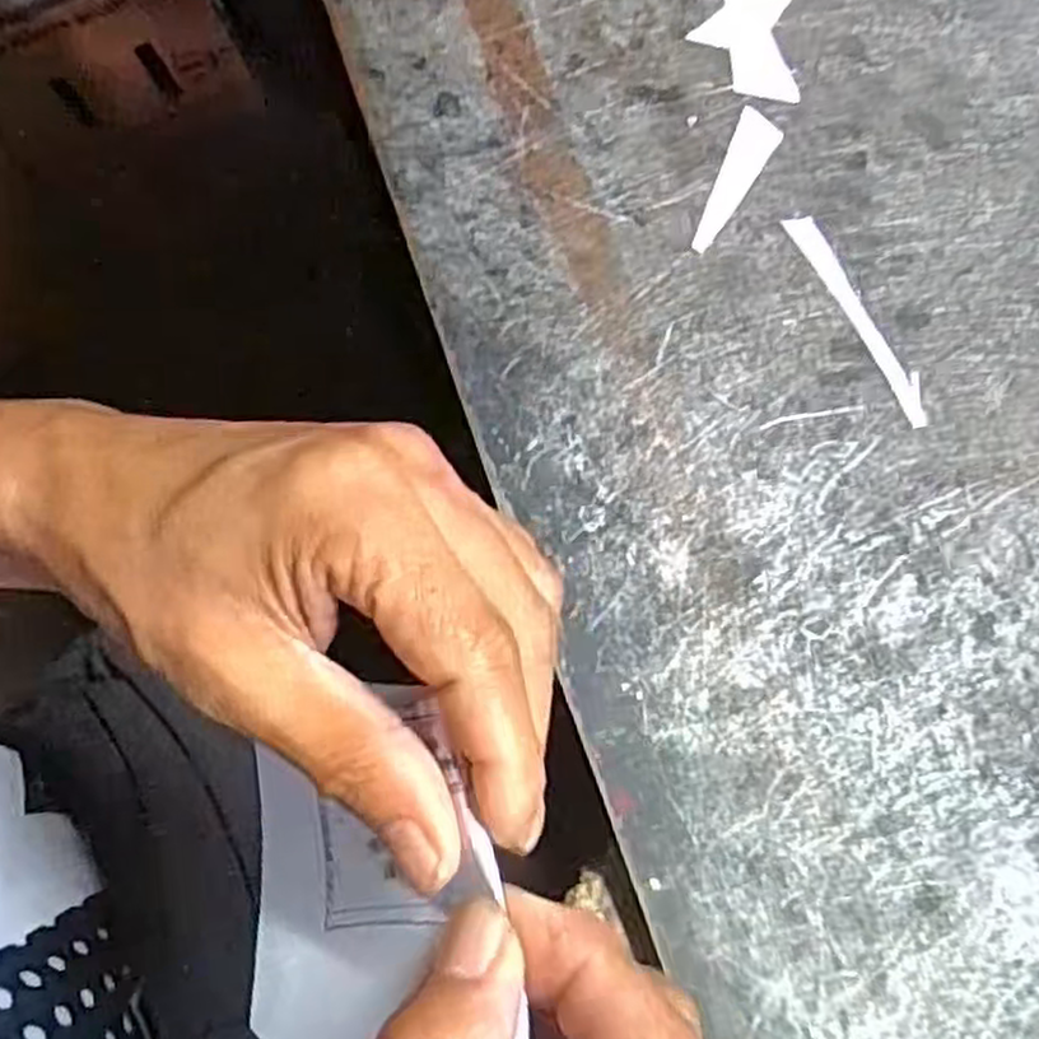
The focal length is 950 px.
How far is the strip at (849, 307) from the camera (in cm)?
28.1
